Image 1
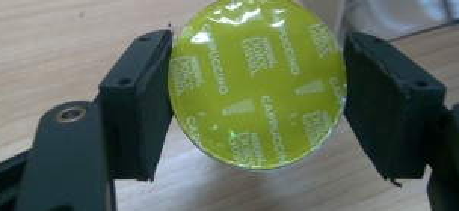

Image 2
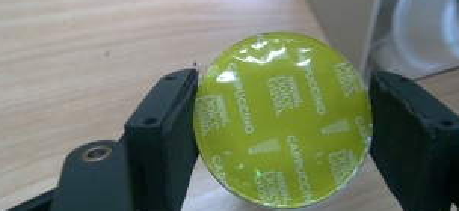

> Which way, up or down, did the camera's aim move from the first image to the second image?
up
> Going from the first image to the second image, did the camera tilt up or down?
up
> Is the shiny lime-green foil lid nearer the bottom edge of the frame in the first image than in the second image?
no
